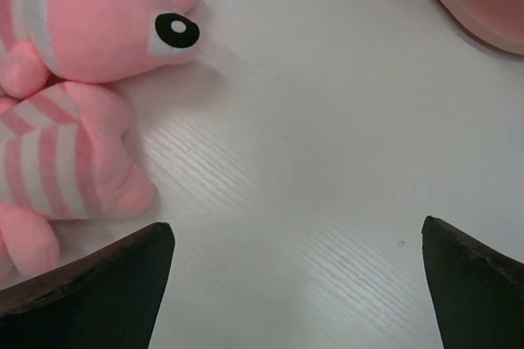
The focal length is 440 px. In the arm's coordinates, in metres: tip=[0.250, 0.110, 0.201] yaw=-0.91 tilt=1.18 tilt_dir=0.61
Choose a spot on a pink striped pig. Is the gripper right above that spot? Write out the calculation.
Pink striped pig: pixel (88, 11)
Going straight down, the gripper lands at: (278, 271)
Error right in the picture ≈ -0.121 m
Error up in the picture ≈ 0.147 m
Picture right, in the arm's axes = (cos(yaw), sin(yaw)) = (cos(-0.91), sin(-0.91)) = (0.614, -0.790)
Picture up, in the arm's axes = (-sin(yaw), cos(yaw)) = (0.790, 0.614)
Move = error right · picture right + error up · picture up = -0.121 · (0.614, -0.790) + 0.147 · (0.790, 0.614) = (0.042, 0.186) m
Target = tip + move = (0.250, 0.110) + (0.042, 0.186) = (0.292, 0.296) m
Distance to move = √(0.042² + 0.186²) = 0.191 m
Lined up (within 0.02 m)? 0.191 ≥ 0.02, so no
